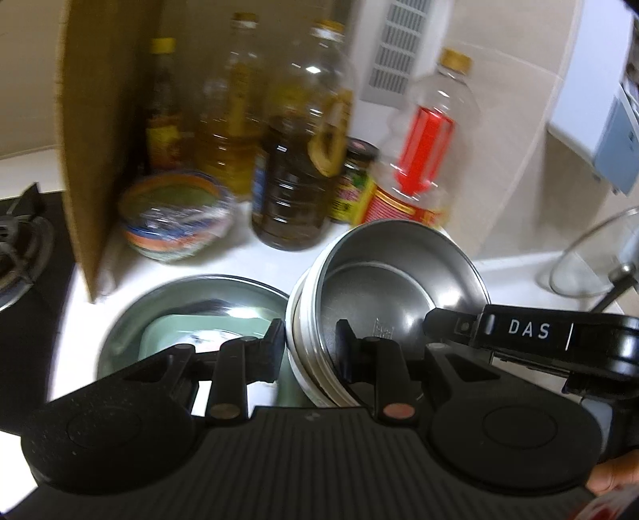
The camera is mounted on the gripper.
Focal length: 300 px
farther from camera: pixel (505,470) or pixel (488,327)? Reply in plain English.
I think pixel (488,327).
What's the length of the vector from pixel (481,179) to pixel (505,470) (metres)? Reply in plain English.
About 0.381 meters.
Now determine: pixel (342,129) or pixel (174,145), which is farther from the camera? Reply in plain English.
That would be pixel (174,145).
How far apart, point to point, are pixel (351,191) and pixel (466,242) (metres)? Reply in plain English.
That's roughly 0.181 meters.
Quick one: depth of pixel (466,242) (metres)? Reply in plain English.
It's roughly 0.374 meters from the lens.
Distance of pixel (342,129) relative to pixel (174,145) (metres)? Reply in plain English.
Approximately 0.241 meters.
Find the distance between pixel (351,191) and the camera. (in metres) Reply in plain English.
That's 0.424 meters.
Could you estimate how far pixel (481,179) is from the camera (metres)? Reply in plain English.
Close to 0.338 meters.
